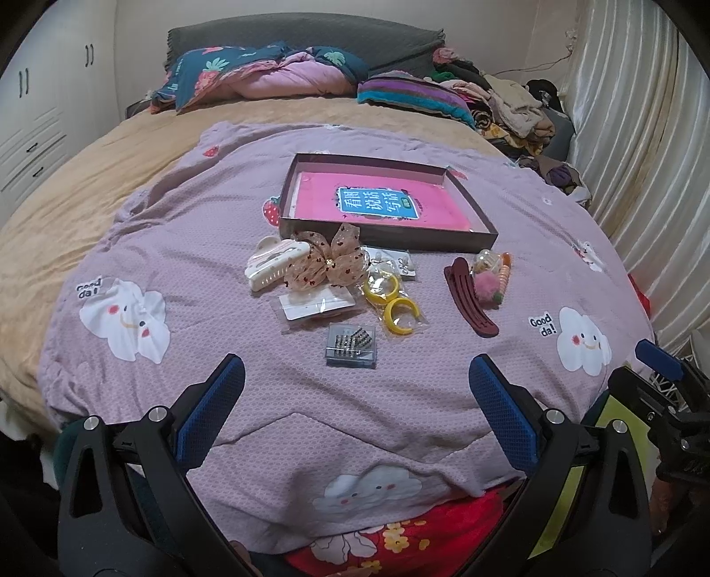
How far is the surface at (241,345) located from the surface at (289,156)? Reply in plain English.
Answer: Straight-line distance, the surface at (241,345) to the surface at (289,156): 0.418 m.
Find the depth of the surface at (147,314). Use a full sentence.
Answer: Seen from the camera, the surface at (147,314) lies at a depth of 0.232 m.
Compare the depth of the surface at (234,234) and the surface at (241,345); which is closer to the camera? Use a full sentence.
Answer: Of the surface at (234,234) and the surface at (241,345), the one in front from the camera's view is the surface at (241,345).
Give the depth of the surface at (254,352) relative to the camera. Use a full sentence.
Answer: In this image, the depth of the surface at (254,352) is roughly 0.226 m.
What's the depth to the surface at (298,188)? Use a full sentence.
Answer: In camera coordinates, the surface at (298,188) has a depth of 0.431 m.
For my depth test, please say which of the surface at (239,314) and the surface at (289,156) is the farther object. Use a full sentence.
Answer: Comparing the surface at (289,156) and the surface at (239,314), the more distant object is the surface at (289,156).
Measure the straight-line distance from the surface at (254,352) to the surface at (298,188). Use a full sentence.
Answer: The surface at (254,352) and the surface at (298,188) are 0.300 m apart.
